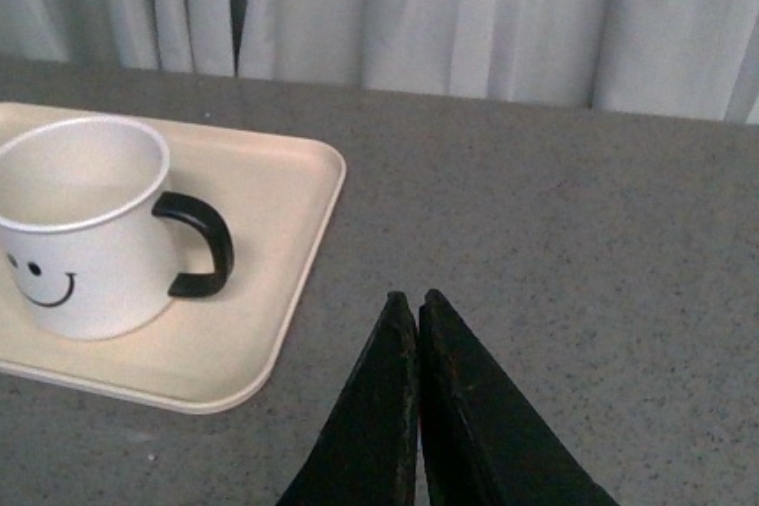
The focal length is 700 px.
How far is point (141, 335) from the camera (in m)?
0.371
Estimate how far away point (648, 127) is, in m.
0.545
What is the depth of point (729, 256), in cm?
42.3
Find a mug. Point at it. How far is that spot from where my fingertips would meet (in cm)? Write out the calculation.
Where the fingertips would meet: at (414, 312), depth: about 10.0 cm
Mug: at (74, 203), depth: about 39.1 cm
Forward = object depth - fingertip depth = 39.1 - 10.0 = 29.1 cm
Right of the fingertips: about -16.7 cm
Down from the fingertips: about 0.5 cm
Total distance = sqrt(forward^2 + right^2 + down^2) = sqrt(29.1^2 + (-16.7)^2 + 0.5^2) = 33.6 cm
